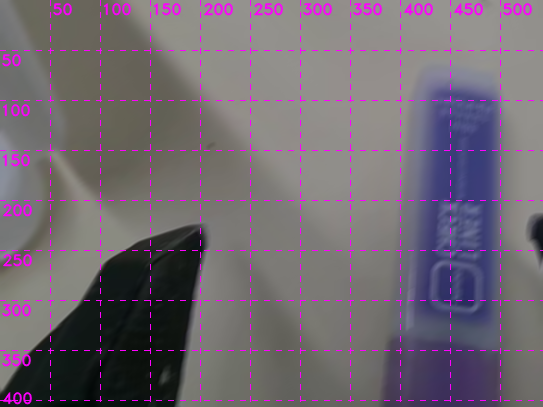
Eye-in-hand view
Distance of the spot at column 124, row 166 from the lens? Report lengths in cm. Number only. 14.9
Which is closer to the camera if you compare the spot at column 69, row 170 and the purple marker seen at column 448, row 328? purple marker seen at column 448, row 328
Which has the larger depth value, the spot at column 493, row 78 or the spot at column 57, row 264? spot at column 493, row 78
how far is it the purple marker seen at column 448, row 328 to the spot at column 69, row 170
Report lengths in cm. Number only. 10.9
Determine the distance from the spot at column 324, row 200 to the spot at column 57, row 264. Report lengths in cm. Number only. 7.3
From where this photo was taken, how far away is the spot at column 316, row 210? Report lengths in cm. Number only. 14.5
